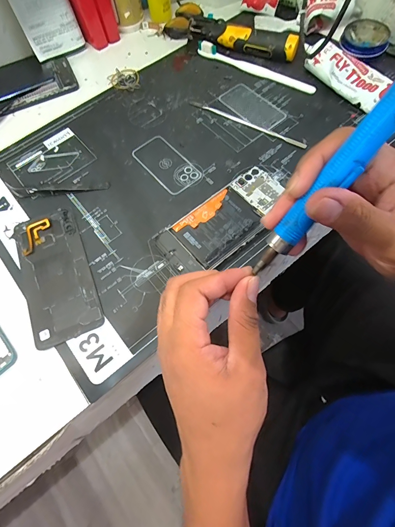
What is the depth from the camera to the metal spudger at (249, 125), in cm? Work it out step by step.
Opposite edges: (190, 102), (306, 147)
Real size across the view ≈ 16.2 cm
Apparent size = √((306 − 190)² + (147 − 102)²) = 124 px
Focal length ≈ 300 px
Depth = focal length × real size / apparent size = 300 × 16.2 / 124 = 39.2 cm
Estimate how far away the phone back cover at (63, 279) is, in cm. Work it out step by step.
Opposite edges: (38, 218), (73, 338)
Real size across the view ≈ 13.4 cm
Apparent size = √((73 − 38)² + (338 − 218)²) = 125 px
Depth = focal length × real size / apparent size = 300 × 13.4 / 125 = 32.2 cm
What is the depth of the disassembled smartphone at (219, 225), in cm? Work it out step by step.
Opposite edges: (175, 266), (283, 187)
Real size across the view ≈ 14.7 cm
Apparent size = √((283 − 175)² + (266 − 187)²) = 134 px
Depth = focal length × real size / apparent size = 300 × 14.7 / 134 = 32.9 cm
